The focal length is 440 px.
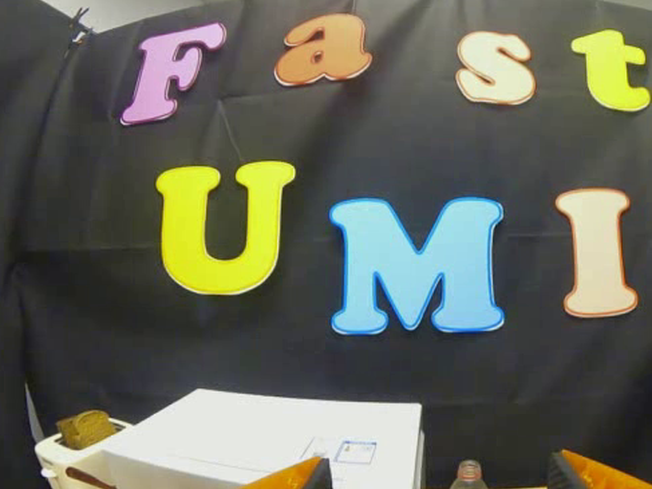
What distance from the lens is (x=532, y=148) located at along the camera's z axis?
32.27 inches

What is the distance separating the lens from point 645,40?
807 millimetres

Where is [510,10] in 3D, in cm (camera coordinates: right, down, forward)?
(42.9, -72.5, 90.4)

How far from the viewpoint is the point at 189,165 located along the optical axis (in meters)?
0.986

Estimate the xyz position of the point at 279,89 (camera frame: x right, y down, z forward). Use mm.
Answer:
(-130, -420, 972)

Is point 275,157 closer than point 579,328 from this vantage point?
No

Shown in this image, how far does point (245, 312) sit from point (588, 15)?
4.039ft

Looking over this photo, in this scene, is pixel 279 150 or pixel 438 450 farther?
pixel 279 150

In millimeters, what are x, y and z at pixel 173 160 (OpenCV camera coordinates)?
(-384, -236, 996)

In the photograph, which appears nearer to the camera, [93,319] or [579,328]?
[579,328]

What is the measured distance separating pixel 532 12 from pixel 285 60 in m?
0.653

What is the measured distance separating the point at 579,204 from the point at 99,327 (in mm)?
1146

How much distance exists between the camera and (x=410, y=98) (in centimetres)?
90.1

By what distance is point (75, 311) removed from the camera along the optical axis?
3.086 ft

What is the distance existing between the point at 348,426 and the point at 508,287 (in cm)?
45.0

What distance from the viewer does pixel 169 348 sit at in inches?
37.11

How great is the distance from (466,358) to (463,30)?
2.904ft

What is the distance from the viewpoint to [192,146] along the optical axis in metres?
0.994

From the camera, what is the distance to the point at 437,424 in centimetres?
77.3

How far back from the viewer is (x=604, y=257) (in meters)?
0.734

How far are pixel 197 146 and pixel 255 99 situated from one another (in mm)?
183
